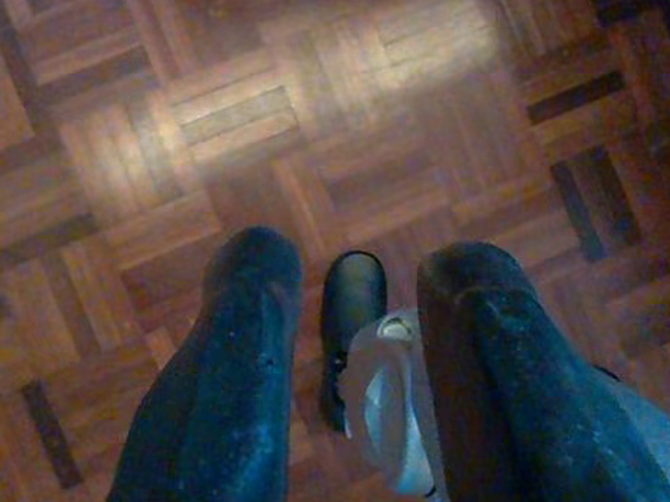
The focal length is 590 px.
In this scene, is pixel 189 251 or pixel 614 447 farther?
pixel 189 251

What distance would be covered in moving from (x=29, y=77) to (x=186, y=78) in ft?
0.575

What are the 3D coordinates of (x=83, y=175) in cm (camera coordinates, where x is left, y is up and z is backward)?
(28.5, 8.5, -64.4)

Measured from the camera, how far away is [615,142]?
696mm

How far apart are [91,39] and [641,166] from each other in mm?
655

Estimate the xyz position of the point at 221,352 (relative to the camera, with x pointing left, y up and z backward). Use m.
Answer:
(0.013, -0.011, -0.066)

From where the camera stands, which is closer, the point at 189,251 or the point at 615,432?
the point at 615,432

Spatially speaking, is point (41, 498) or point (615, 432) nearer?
point (615, 432)

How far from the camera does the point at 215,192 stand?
2.152 ft

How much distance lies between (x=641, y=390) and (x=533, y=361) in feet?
2.437

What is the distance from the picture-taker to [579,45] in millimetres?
688

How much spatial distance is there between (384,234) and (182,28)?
32.7cm

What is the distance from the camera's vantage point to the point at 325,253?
0.668 metres

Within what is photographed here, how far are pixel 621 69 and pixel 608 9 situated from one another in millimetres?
73

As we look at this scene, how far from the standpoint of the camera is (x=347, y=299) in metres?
0.640

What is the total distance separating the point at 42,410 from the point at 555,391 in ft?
2.307

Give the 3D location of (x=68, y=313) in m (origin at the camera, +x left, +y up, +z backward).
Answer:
(0.302, -0.071, -0.649)

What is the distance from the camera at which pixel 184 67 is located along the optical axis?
2.126 feet

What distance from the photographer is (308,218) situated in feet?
2.180

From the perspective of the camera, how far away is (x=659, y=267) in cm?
70.6

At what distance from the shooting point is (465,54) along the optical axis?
26.60 inches
